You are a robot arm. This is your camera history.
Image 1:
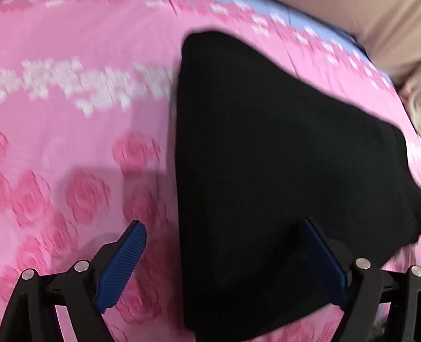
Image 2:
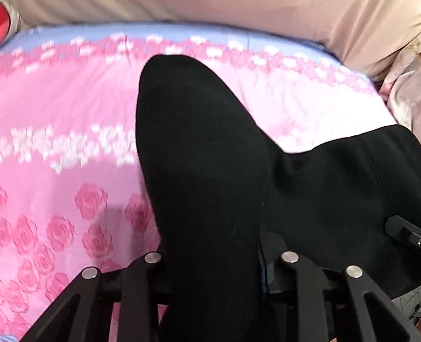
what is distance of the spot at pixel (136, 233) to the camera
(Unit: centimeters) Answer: 19.7 centimeters
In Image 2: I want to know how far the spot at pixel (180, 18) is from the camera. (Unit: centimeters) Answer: 46.5 centimeters
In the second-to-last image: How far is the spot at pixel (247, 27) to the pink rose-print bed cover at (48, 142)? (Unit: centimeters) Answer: 36.3 centimeters
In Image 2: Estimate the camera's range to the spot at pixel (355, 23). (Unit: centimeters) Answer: 40.5 centimeters
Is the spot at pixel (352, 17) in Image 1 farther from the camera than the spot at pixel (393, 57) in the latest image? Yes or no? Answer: no
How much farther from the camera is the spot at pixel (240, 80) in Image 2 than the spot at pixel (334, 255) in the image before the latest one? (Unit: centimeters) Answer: 30.9 centimeters
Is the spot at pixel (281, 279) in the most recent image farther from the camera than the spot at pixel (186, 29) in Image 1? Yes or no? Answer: no
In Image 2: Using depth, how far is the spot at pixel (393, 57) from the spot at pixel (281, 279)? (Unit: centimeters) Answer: 83.7 centimeters
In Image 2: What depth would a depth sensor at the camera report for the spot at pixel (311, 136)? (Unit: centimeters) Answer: 33.2 centimeters
